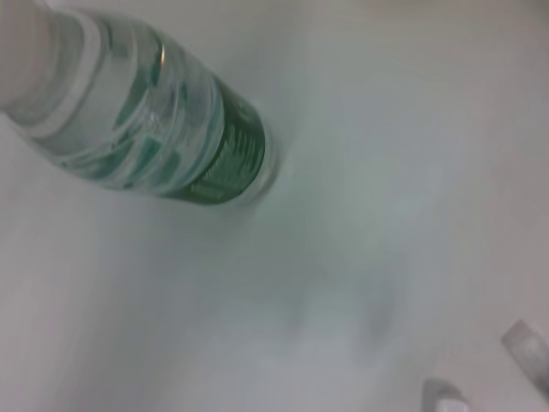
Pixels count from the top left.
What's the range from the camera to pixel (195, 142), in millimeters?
That's 183 millimeters.
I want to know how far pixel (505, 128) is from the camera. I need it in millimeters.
245 millimeters from the camera.
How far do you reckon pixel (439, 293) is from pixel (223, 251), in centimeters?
The distance is about 11.2 centimeters.
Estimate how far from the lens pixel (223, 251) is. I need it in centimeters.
Close to 27.8 centimeters.
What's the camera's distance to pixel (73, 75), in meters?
Approximately 0.141 meters.
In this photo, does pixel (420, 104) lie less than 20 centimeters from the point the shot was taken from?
Nope.
